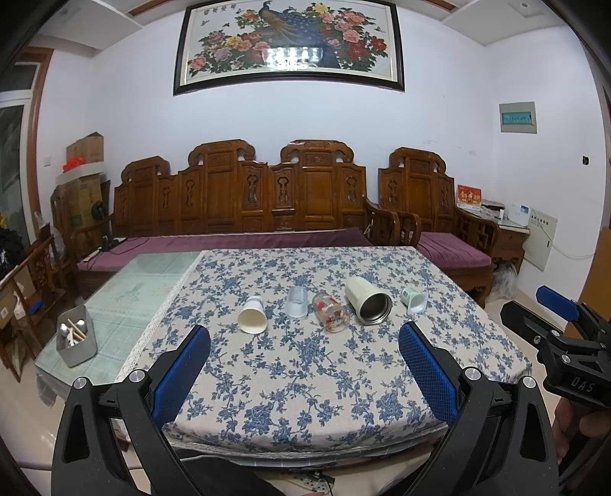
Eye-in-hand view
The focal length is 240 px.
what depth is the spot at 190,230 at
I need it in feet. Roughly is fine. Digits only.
5
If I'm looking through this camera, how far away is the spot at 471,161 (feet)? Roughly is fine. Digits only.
5
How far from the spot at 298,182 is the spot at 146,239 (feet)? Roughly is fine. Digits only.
4
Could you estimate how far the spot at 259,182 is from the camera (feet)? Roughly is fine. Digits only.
5
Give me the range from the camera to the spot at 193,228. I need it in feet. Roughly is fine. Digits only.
5
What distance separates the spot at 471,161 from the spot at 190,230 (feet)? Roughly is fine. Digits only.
8
